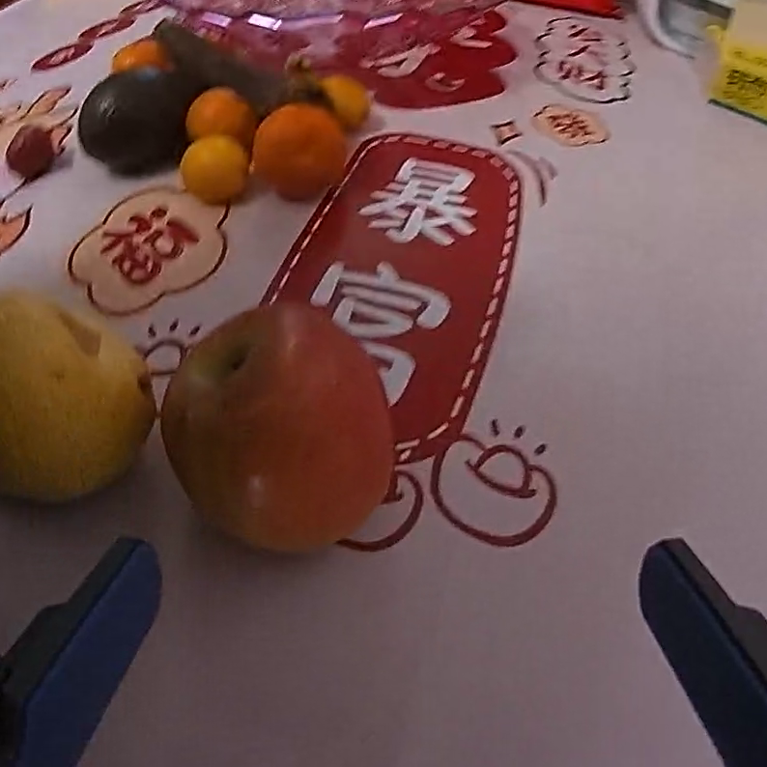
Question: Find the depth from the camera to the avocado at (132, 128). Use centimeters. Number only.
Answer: 26.2

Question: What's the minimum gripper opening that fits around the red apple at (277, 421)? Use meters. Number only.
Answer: 0.059

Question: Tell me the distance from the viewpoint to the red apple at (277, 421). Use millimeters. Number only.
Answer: 138

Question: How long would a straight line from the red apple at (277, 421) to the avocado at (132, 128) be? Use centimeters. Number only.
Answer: 21.4

